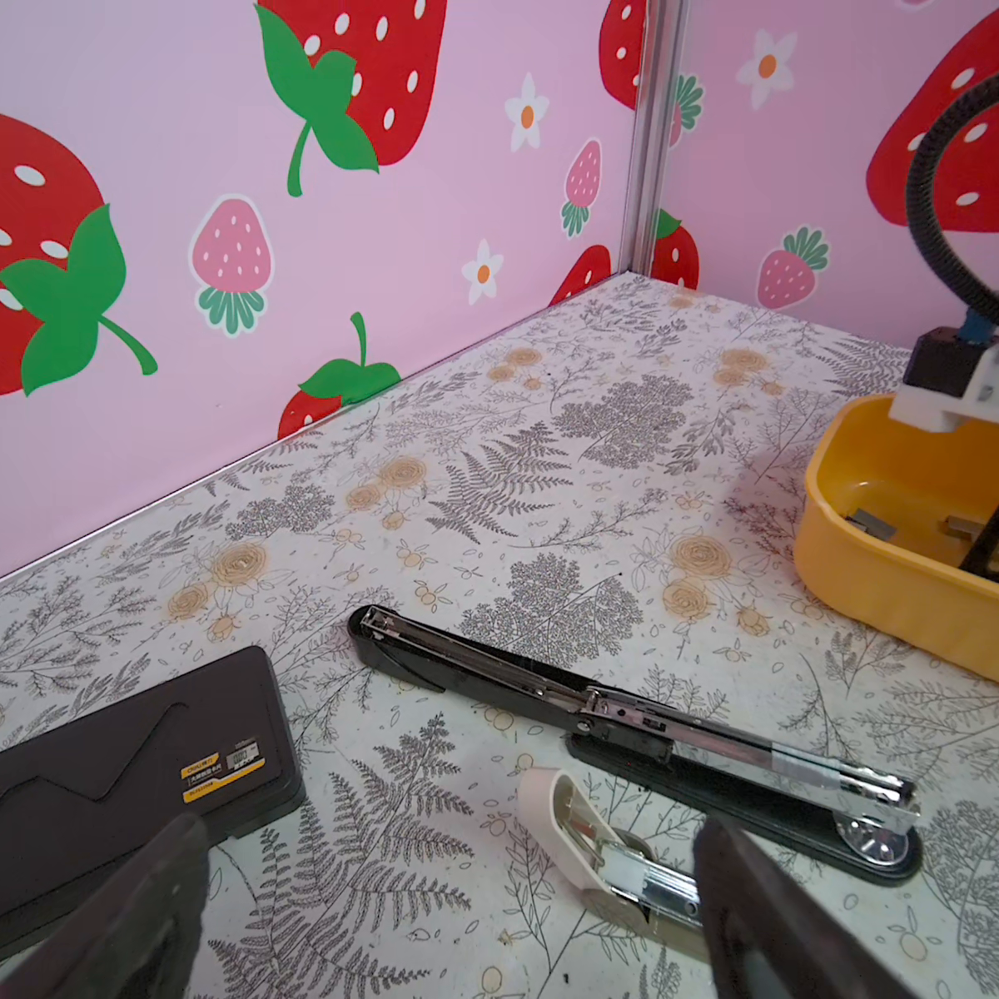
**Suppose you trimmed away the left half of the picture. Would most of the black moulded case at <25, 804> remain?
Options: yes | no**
no

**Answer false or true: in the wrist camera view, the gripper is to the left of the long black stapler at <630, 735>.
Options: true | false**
true

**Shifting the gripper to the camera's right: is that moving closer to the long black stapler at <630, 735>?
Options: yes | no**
yes

